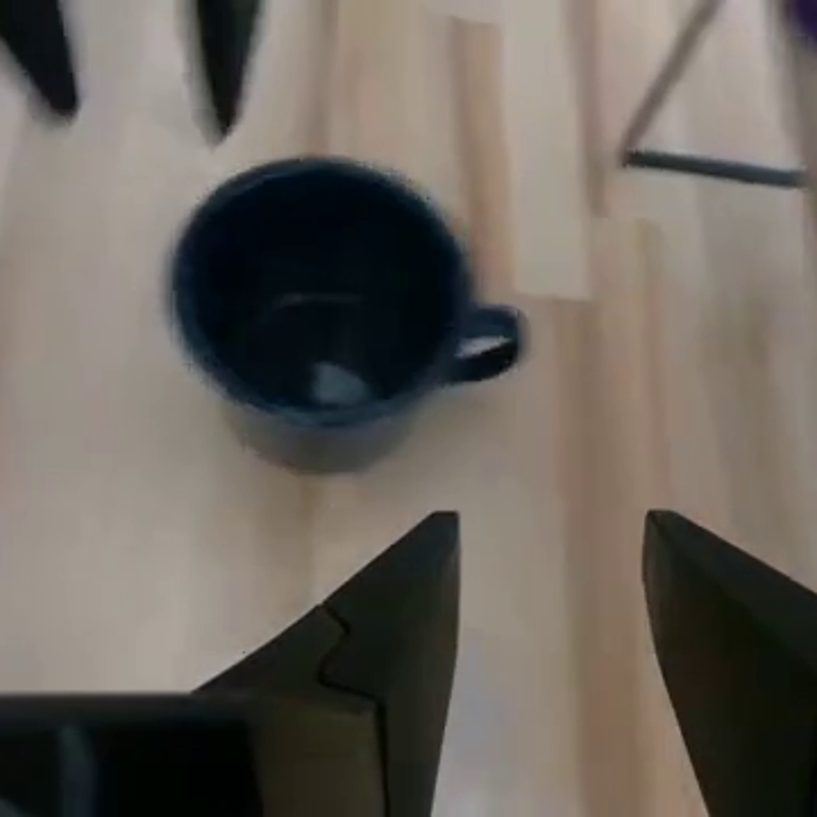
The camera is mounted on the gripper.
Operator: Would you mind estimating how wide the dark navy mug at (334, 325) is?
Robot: Approximately 0.10 metres
